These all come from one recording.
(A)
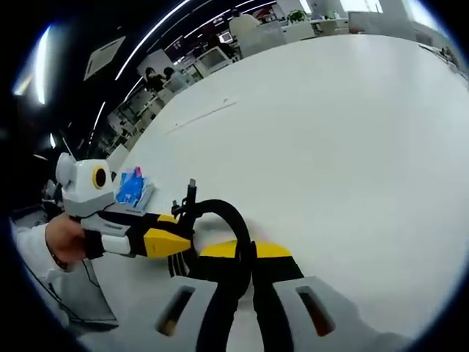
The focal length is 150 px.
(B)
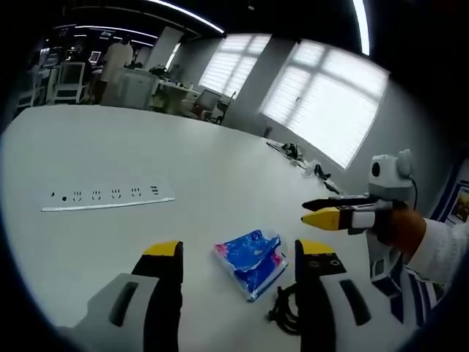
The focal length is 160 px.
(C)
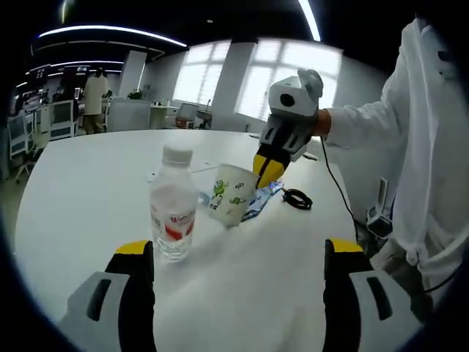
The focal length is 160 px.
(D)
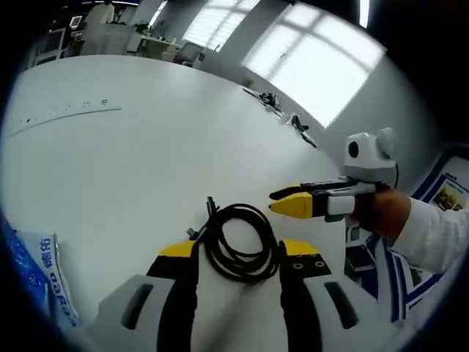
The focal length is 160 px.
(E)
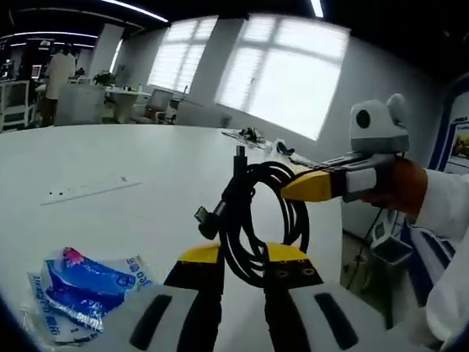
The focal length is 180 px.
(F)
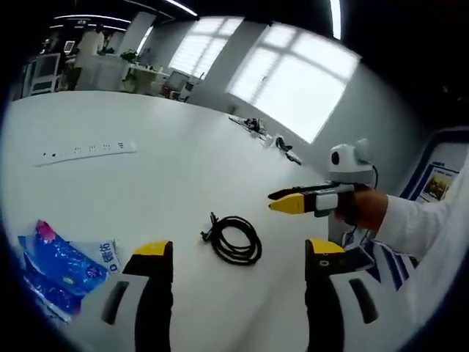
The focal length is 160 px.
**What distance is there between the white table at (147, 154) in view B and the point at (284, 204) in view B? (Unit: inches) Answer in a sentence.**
As the crow flies, the white table at (147, 154) in view B to the point at (284, 204) in view B is 18 in.

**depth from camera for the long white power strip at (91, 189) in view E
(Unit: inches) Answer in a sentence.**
The long white power strip at (91, 189) in view E lies at roughly 13 in from the camera.

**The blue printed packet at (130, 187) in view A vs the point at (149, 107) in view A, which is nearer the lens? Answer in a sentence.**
Of the blue printed packet at (130, 187) in view A and the point at (149, 107) in view A, nearest the camera position is the blue printed packet at (130, 187) in view A.

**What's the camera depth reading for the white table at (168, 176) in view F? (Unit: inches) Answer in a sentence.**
From where the picture was taken, the white table at (168, 176) in view F is about 13 in away.

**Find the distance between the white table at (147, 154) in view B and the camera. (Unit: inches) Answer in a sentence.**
The white table at (147, 154) in view B appears at a camera distance of 14 in.

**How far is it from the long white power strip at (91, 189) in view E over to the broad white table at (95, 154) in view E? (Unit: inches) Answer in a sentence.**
The actual distance between the long white power strip at (91, 189) in view E and the broad white table at (95, 154) in view E is close to 9 in.

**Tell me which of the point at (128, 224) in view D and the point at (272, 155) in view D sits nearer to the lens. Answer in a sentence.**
The nearer to the camera, of the point at (128, 224) in view D and the point at (272, 155) in view D, is the point at (128, 224) in view D.

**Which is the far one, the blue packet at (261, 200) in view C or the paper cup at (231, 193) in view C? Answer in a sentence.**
Ranking the blue packet at (261, 200) in view C and the paper cup at (231, 193) in view C by depth, the farther comes out as the blue packet.

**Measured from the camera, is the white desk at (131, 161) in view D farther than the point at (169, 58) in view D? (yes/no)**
no

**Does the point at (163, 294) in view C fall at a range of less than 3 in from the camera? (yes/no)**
no

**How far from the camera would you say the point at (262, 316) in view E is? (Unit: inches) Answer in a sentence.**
The distance between the lens and the point at (262, 316) in view E is 9 in.

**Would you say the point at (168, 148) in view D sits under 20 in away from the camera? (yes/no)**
yes

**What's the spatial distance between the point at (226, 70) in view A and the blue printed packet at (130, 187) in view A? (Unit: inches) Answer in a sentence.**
Between the point at (226, 70) in view A and the blue printed packet at (130, 187) in view A, the distance is 29 in.

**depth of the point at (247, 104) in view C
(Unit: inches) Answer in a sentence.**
The distance from the camera to the point at (247, 104) in view C comes out to 108 in.

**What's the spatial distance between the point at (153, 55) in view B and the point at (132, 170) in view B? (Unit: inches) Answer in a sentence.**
The point at (132, 170) in view B lies at a distance from the point at (153, 55) in view B of about 215 in.

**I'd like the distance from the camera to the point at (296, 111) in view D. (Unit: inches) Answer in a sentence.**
The point at (296, 111) in view D has a depth from the camera of 76 in.

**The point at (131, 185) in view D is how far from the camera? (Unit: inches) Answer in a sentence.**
The distance from the camera to the point at (131, 185) in view D comes out to 6 in.

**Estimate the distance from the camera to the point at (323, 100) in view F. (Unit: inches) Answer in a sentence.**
The scene depth at the point at (323, 100) in view F is 70 in.

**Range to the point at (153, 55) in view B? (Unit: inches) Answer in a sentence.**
In camera coordinates, the point at (153, 55) in view B has a depth of 130 in.

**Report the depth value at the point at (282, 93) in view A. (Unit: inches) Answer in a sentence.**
Looking through the camera, the point at (282, 93) in view A is about 11 in away.

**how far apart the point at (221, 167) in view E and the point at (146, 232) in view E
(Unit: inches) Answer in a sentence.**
Going straight from the point at (221, 167) in view E to the point at (146, 232) in view E covers 19 in.

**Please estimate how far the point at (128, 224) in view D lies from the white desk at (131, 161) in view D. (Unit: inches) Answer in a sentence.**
The distance from the point at (128, 224) in view D to the white desk at (131, 161) in view D is 4 in.

